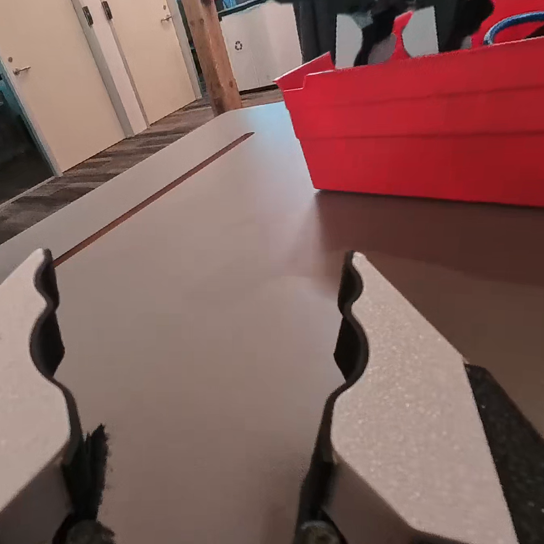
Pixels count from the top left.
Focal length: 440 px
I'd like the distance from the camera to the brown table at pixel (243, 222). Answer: 0.41 m
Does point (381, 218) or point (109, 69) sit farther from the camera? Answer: point (109, 69)
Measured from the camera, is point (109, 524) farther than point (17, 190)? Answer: no
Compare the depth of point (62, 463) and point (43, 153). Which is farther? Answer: point (43, 153)
